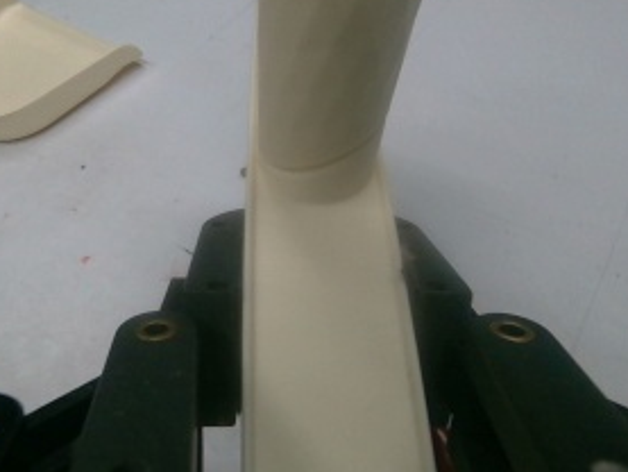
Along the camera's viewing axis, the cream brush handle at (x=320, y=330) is 3.1 in out.
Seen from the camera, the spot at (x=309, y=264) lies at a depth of 3.4 in.
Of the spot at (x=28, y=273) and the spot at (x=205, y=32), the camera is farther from the spot at (x=205, y=32).
